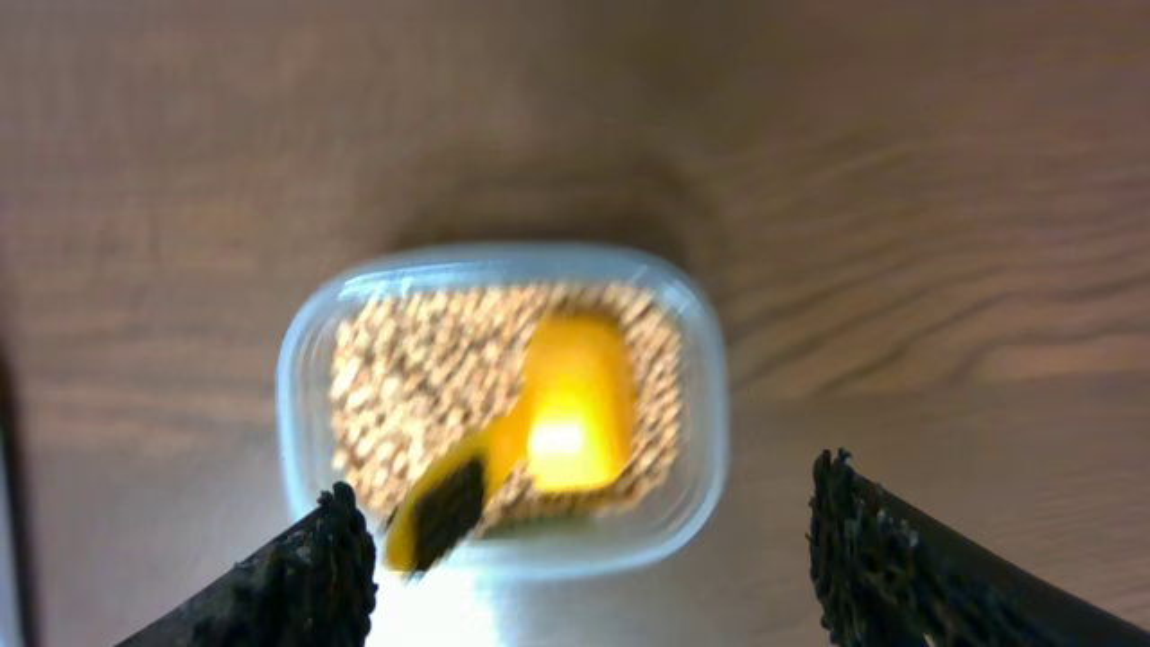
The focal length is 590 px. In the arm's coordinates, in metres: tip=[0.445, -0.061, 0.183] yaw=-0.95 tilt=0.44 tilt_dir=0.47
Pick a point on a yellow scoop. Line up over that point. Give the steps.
Yellow scoop: at (565, 430)
Where the gripper would land: (547, 419)
Gap right in the image ≈ 0.006 m
Gap up in the image ≈ -0.003 m
Image right, in the arm's axes = (cos(yaw), sin(yaw)) = (cos(-0.95), sin(-0.95)) = (0.582, -0.813)
Image up, in the arm's axes = (-sin(yaw), cos(yaw)) = (0.813, 0.582)
Move = gap right × image right + gap up × image up = 0.006 × (0.582, -0.813) + (-0.003) × (0.813, 0.582) = (0.001, -0.007) m
Goal = tip + move = (0.445, -0.061) + (0.001, -0.007) = (0.446, -0.068) m
Length of the move = √(0.001² + (-0.007)²) = 0.007 m
Lined up before the move (within 0.02 m)? 0.007 < 0.02, so yes
